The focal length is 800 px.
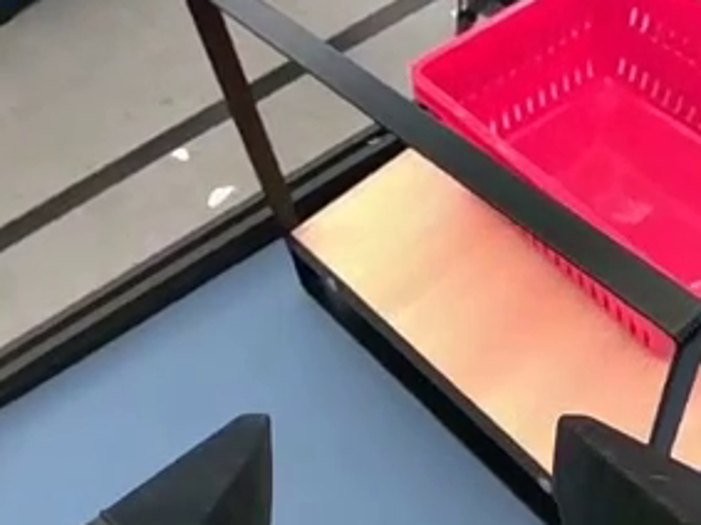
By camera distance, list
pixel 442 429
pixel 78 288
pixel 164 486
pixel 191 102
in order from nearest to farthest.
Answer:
pixel 164 486
pixel 442 429
pixel 78 288
pixel 191 102

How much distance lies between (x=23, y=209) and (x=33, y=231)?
0.08 metres

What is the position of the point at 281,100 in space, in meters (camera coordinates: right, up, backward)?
(-0.149, 0.343, -1.737)

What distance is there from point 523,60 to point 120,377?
0.796ft

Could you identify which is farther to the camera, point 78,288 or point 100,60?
point 100,60

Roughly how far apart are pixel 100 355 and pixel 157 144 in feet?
4.53

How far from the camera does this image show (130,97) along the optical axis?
184.5 cm

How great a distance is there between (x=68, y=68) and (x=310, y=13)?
60.1 cm

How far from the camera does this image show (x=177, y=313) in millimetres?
416

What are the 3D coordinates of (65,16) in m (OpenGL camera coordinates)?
(-0.732, 0.629, -2.090)

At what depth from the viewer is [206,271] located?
421 millimetres

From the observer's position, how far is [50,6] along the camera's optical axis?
7.002ft

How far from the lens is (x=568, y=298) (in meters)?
0.33

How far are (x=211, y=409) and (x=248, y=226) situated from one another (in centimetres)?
10.1

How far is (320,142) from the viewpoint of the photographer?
5.347 feet

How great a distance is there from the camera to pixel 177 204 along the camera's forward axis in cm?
160.7

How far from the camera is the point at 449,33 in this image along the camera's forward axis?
69.02 inches

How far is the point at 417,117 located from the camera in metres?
0.21

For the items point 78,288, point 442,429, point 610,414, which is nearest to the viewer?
point 610,414

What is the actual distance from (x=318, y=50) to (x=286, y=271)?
199 millimetres

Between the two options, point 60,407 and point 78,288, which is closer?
point 60,407

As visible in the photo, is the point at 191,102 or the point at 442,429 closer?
the point at 442,429

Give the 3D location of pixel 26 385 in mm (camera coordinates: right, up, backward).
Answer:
(-164, -62, -398)
